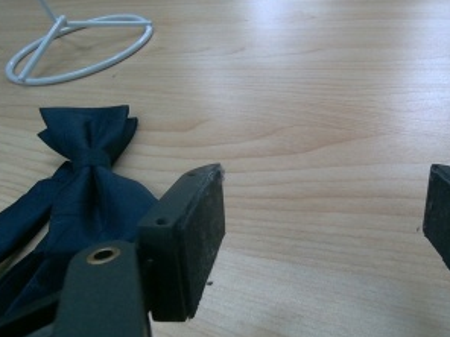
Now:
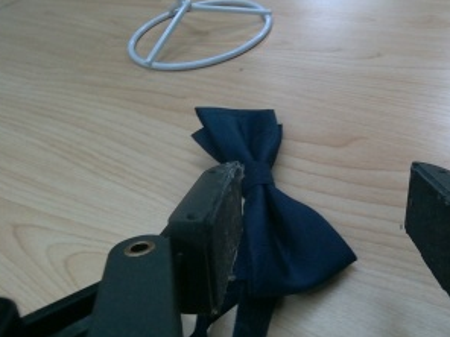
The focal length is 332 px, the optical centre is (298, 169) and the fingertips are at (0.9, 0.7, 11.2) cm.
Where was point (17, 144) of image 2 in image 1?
out of view
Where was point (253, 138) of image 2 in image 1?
[101, 132]
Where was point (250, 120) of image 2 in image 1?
[100, 117]
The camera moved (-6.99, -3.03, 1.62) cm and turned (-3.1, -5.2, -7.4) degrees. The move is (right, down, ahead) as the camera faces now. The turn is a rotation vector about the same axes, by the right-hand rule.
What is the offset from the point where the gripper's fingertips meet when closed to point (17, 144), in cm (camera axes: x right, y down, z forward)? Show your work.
Match in image 1: out of view, so can't triangulate
Depth ≈ 22.9 cm
Right of the camera ≈ -19.6 cm
Down from the camera ≈ -1.7 cm
From the fingertips = (right, down, depth) − fingertips = (-19.6, -1.7, 22.9) − (0.9, 0.7, 11.2) = (-20.5, -2.4, 11.7) cm
Is that point where the fingertips would close? no
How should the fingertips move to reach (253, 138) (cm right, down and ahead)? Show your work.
Match in image 1: (101, 132)
Lens distortion: small
Corrected for the turn = (101, 132) rotated by (3.1, 5.2, 7.4) degrees = (145, 94)
Shift in x = 145 − 253 = -108 px
Pixels from centre = 145 − 298 = -153 px
Depth = (focal length × move right − pixels from centre × move ahead) ÷ shift = (332 × (-6.99) − (-153) × 1.62) ÷ (-108) = (-2320.68 − (-247.86)) ÷ (-108) = -2072.82 ÷ (-108) = 19.2 cm
Right of the camera = (x − centre x) × depth ÷ focal length = (253 − 298) × 19.2 ÷ 332 = -2.6 cm
Down from the camera = (y − centre y) × depth ÷ focal length = (138 − 169) × 19.2 ÷ 332 = -1.8 cm
From the fingertips = (right, down, depth) − fingertips = (-2.6, -1.8, 19.2) − (0.9, 0.7, 11.2) = (-3.5, -2.5, 8.0) cm
Is that point where the fingertips would close? no
